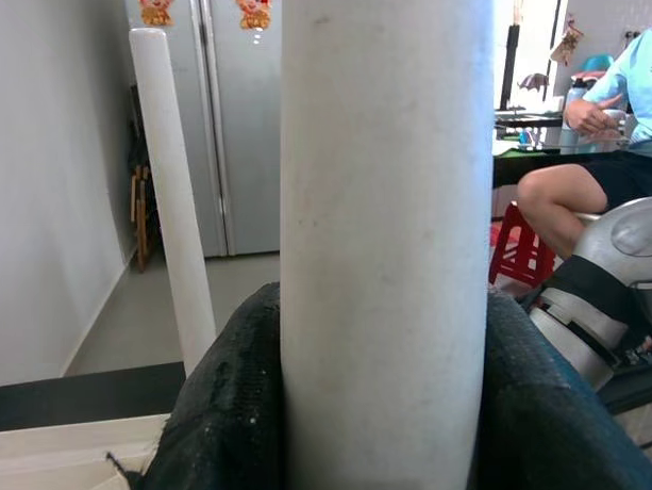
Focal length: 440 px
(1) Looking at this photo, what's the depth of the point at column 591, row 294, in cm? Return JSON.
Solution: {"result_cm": 26.4}
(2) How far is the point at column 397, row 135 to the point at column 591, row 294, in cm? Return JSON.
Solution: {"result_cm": 26.5}
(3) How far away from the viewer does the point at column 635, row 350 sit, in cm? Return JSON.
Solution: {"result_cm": 26.4}
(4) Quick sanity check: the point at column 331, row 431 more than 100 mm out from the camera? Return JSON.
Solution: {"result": false}
